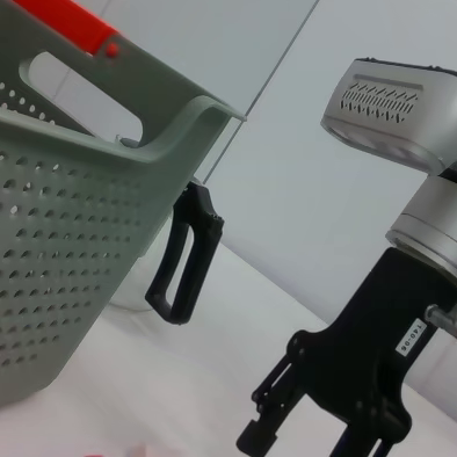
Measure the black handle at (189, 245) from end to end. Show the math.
Physical span ~ 10.7 cm
Edges: (166, 320), (207, 190)
Apparent span = sqrt((207 - 166)**2 + (320 - 190)**2) = 136 px
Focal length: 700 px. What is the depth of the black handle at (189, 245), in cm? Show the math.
Depth = focal length * physical span / apparent span = 700 * 10.7 / 136 = 55.1 cm
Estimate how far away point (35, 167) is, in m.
0.271
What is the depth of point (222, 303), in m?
0.739
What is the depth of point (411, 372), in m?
0.898
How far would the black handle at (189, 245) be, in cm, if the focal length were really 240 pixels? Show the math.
Depth = focal length * physical span / apparent span = 240 * 10.7 / 136 = 18.9 cm
